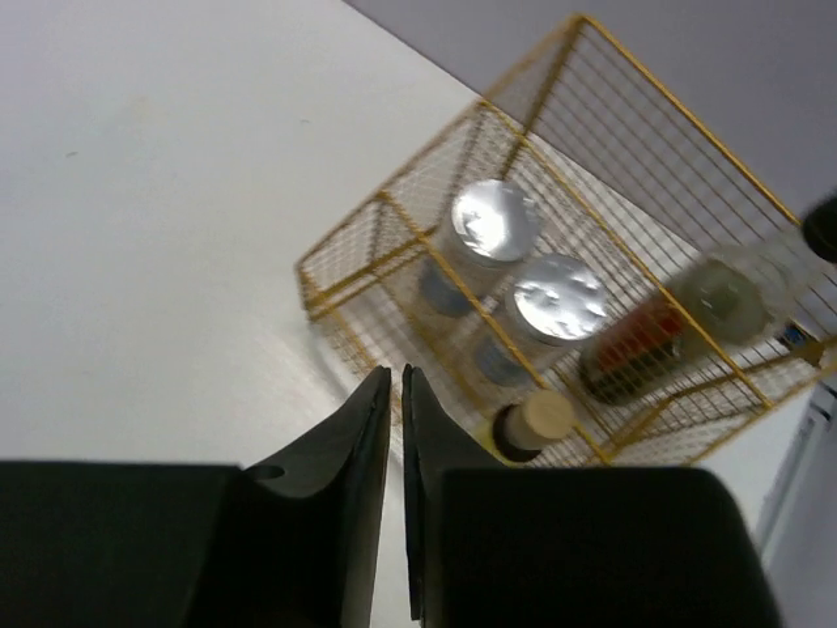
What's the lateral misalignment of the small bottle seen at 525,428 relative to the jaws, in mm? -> 63 millimeters right
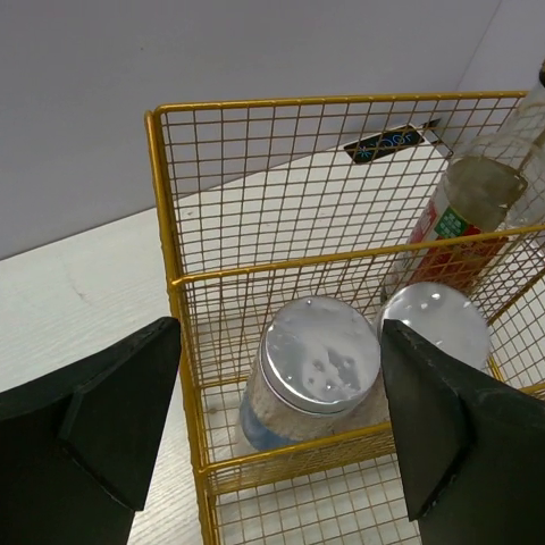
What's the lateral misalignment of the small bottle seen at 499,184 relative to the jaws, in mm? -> 120 millimeters right
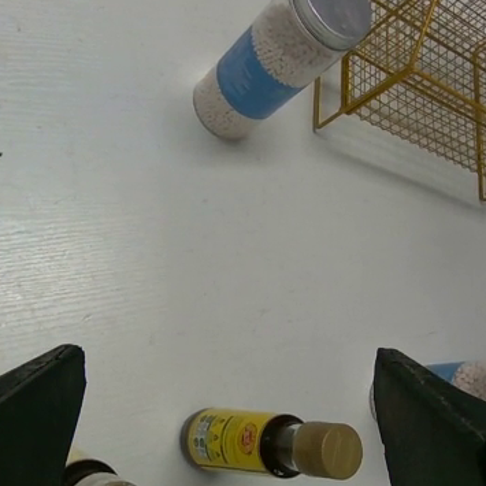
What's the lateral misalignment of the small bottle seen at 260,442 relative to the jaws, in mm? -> 14 millimeters right
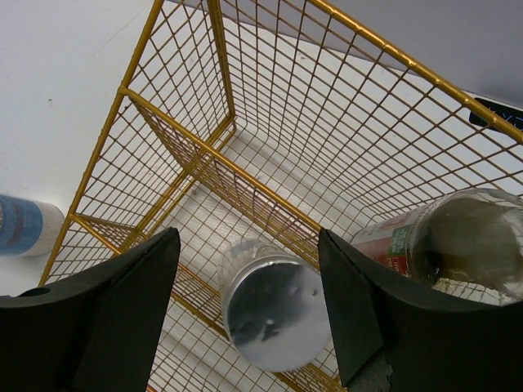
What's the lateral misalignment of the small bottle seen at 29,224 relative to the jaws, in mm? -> 212 millimeters left
